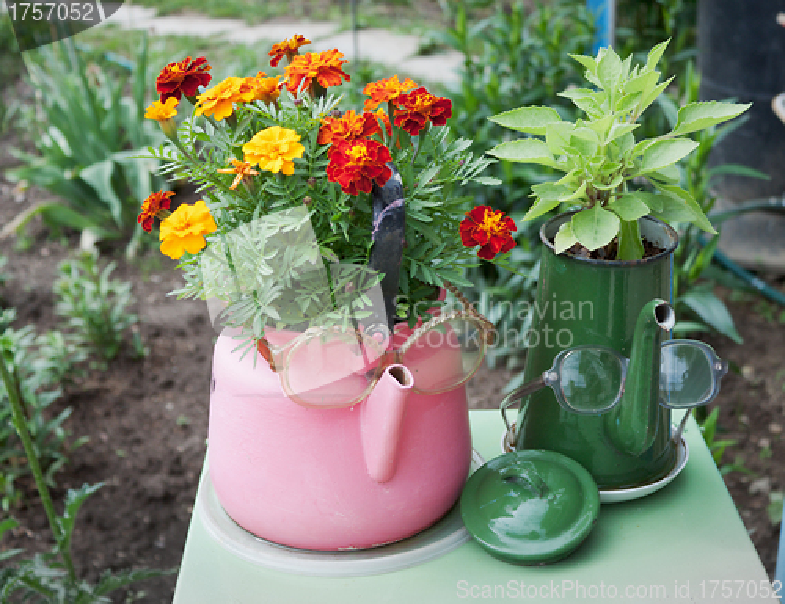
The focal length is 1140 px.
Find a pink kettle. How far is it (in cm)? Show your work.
Pixel: (333, 457)
Opposite edges: (211, 441), (465, 473)
Apparent size = √((465 − 211)² + (473 − 441)²) = 256 px
Actual size ≈ 18.6 cm
Distance from the camera = focal length × actual size / apparent size = 1140 × 18.6 / 256 = 82.8 cm
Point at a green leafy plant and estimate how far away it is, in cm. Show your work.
Pixel: (611, 154)
Opposite edges: (554, 242), (668, 82)
Apparent size = √((668 − 554)² + (242 − 82)²) = 196 px
Actual size ≈ 13.9 cm
Distance from the camera = focal length × actual size / apparent size = 1140 × 13.9 / 196 = 80.8 cm
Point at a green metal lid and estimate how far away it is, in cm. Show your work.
Pixel: (529, 505)
Opposite edges: (460, 509), (598, 502)
Apparent size = √((598 − 460)² + (509 − 502)²) = 138 px
Actual size ≈ 10.2 cm
Distance from the camera = focal length × actual size / apparent size = 1140 × 10.2 / 138 = 84.3 cm
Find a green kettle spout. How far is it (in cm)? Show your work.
Pixel: (641, 383)
Opposite edges: (627, 454), (658, 300)
Apparent size = √((658 − 627)² + (454 − 300)²) = 157 px
Actual size ≈ 11.4 cm
Distance from the camera = focal length × actual size / apparent size = 1140 × 11.4 / 157 = 82.8 cm
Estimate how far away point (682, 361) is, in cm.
84.7
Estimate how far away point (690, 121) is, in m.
0.811
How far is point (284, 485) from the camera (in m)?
0.827
